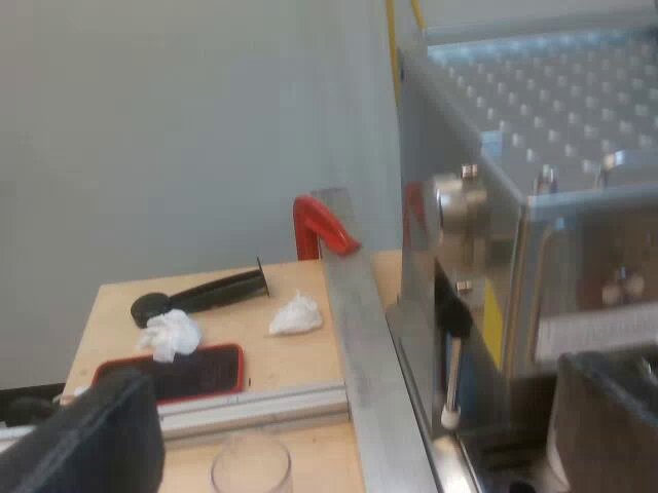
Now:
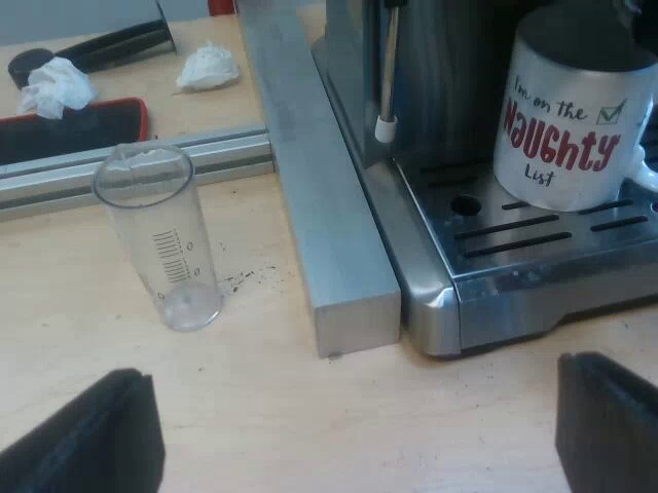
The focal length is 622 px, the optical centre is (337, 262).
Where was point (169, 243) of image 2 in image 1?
out of view
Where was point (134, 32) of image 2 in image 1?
[236, 279]
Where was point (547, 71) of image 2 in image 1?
hidden
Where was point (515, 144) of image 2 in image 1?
hidden
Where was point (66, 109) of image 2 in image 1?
[177, 354]
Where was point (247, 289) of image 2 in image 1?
out of view
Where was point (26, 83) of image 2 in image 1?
[145, 326]
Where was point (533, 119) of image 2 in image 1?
hidden
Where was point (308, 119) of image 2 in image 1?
[382, 385]
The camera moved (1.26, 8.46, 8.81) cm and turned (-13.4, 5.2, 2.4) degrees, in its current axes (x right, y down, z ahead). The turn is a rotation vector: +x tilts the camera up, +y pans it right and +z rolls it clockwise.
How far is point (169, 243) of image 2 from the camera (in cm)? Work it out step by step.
In image 1: out of view, so can't triangulate
Depth ≈ 34.2 cm
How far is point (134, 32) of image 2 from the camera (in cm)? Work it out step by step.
In image 1: (236, 279)
Lens distortion: small
Without the rotation = (236, 279) rotated by (13.4, -5.2, -2.4) degrees = (172, 136)
Shift in y = 136 − 32 = 104 px
Pixels from centre = 136 − 262 = -126 px
Depth = (focal length × move down − pixels from centre × move ahead) ÷ shift = (622 × 8.46 − (-126) × 8.81) ÷ 104 = (5262.12 − (-1110.06)) ÷ 104 = 6372.18 ÷ 104 = 61.3 cm
